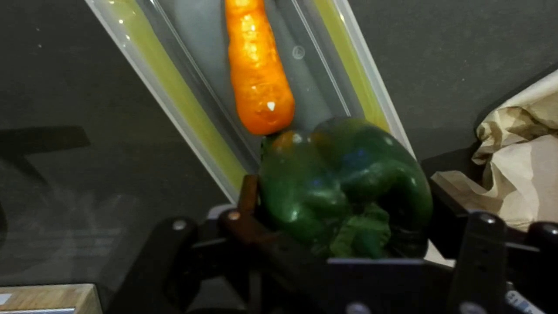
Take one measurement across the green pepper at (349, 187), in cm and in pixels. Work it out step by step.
Physical span ≈ 6.9 cm
Endpoints: (260, 187), (429, 187)
Span in the image = 429 - 260 = 169 px
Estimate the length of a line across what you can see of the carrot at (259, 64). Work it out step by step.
Physical span ≈ 3.2 cm
Endpoints: (230, 70), (279, 60)
Span in the image = √((279 - 230)² + (70 - 60)²) = 50 px
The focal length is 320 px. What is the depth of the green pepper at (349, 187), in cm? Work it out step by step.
Depth = focal length × physical span / span in the image = 320 × 6.9 / 169 = 13.1 cm
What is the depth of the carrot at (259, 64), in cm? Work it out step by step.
Depth = focal length × physical span / span in the image = 320 × 3.2 / 50 = 20.5 cm
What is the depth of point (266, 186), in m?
0.14
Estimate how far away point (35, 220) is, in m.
0.27
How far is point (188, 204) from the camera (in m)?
0.28
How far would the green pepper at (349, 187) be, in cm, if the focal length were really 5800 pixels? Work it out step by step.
Depth = focal length × physical span / span in the image = 5800 × 6.9 / 169 = 236.8 cm
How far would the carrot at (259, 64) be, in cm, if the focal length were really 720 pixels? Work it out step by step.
Depth = focal length × physical span / span in the image = 720 × 3.2 / 50 = 46.1 cm
